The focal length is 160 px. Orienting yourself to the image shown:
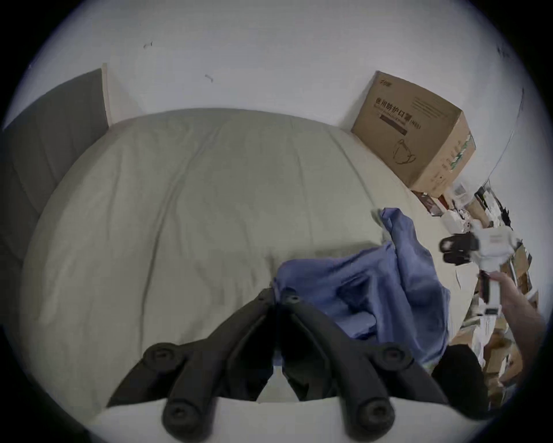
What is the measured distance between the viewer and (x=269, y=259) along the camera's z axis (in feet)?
0.80

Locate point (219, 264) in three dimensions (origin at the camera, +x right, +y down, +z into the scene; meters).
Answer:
(-0.082, 0.061, 0.221)

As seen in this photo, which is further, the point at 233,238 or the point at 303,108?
the point at 303,108

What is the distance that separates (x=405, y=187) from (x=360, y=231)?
53.6 centimetres

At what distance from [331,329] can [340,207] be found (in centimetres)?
33.6

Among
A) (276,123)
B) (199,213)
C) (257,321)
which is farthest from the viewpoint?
(276,123)

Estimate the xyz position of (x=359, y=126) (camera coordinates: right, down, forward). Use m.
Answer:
(0.550, -0.639, 0.879)

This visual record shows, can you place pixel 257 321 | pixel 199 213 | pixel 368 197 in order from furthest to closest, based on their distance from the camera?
pixel 368 197, pixel 199 213, pixel 257 321

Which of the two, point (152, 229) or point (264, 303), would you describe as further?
point (152, 229)

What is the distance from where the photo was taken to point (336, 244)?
29.1cm

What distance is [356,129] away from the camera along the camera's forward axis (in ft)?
2.99

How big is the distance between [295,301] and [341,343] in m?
0.04

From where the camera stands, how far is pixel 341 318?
7.88 inches

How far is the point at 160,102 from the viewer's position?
1.780 feet

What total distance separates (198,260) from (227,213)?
0.326 feet

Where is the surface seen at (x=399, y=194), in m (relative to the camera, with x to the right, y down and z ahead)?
(0.475, -0.107, 0.518)

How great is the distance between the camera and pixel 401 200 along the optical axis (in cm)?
49.7

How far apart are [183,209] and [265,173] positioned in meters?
0.20

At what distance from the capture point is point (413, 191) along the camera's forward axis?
618mm

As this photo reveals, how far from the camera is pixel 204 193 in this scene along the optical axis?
0.30m

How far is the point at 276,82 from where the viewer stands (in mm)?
638

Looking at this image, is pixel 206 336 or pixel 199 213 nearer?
pixel 206 336

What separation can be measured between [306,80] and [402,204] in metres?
0.77
